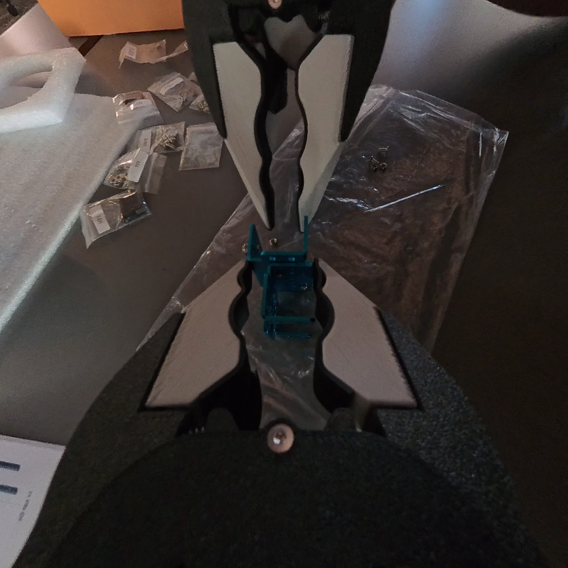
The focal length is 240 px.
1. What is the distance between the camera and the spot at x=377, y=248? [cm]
Roughly 18.0 cm.
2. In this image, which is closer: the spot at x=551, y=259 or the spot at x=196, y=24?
The spot at x=196, y=24.
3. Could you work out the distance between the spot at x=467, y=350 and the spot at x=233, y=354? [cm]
Roughly 15.3 cm.
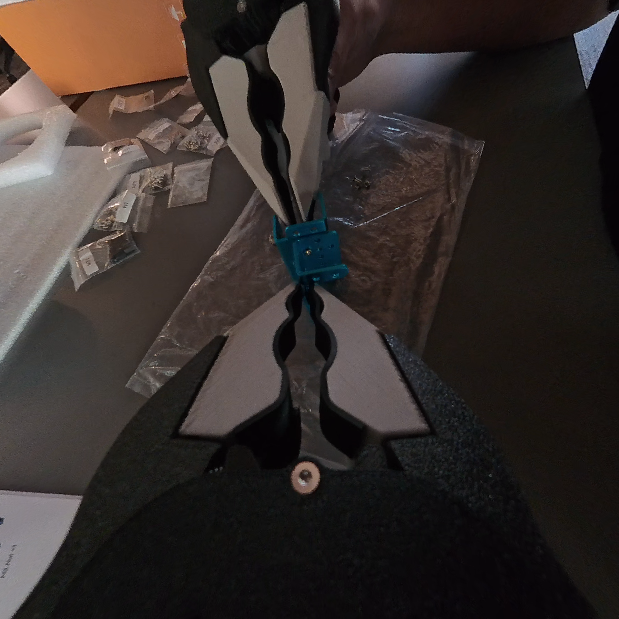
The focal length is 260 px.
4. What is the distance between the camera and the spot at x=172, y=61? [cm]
Roughly 32.7 cm.
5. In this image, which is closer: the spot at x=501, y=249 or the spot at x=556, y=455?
The spot at x=556, y=455.
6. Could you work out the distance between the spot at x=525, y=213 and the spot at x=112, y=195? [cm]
Roughly 37.4 cm.
